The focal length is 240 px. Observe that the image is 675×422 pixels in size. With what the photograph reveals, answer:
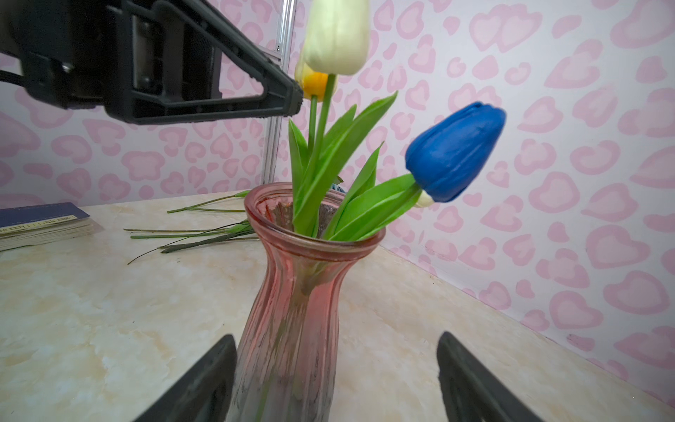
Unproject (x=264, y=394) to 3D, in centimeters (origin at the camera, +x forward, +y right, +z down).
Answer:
(18.1, -5.5, 13.1)

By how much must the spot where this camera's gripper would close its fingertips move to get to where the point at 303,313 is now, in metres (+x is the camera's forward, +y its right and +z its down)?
(0.069, -0.021, 0.015)

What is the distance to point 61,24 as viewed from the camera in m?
0.100

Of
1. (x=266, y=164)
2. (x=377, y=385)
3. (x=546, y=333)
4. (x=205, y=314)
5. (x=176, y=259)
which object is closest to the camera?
(x=377, y=385)

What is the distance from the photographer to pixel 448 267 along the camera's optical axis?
58.0 centimetres

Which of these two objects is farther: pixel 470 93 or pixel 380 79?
pixel 380 79

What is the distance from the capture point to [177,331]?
0.296 meters

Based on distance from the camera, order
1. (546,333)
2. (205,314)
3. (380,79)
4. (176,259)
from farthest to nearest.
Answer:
(380,79), (546,333), (176,259), (205,314)

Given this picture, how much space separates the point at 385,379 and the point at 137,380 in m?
0.276

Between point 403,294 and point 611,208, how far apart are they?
383mm

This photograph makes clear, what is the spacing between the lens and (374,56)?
621 mm

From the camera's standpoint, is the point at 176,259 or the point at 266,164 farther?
the point at 266,164

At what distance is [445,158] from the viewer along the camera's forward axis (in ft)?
0.336

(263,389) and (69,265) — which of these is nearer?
(263,389)

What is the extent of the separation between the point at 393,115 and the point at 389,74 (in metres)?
0.098

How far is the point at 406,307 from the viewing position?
0.438 meters

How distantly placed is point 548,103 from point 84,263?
82.1cm

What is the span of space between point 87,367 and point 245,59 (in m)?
0.326

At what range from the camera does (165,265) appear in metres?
0.390

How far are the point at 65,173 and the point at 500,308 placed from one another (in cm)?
99.3

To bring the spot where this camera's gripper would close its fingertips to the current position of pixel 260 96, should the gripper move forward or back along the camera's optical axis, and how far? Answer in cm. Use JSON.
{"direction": "forward", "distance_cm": 2.9}

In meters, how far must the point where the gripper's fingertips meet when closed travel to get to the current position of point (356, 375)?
0.251

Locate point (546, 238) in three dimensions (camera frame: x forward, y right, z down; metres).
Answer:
(0.463, 0.414, 0.048)

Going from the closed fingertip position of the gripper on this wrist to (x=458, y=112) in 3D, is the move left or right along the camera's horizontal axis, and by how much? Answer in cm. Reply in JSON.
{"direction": "right", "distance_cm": 5.6}

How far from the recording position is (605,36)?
38.9 centimetres

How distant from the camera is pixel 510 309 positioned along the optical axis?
1.685ft

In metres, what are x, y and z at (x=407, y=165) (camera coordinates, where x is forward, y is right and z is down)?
(0.115, 0.035, -0.021)
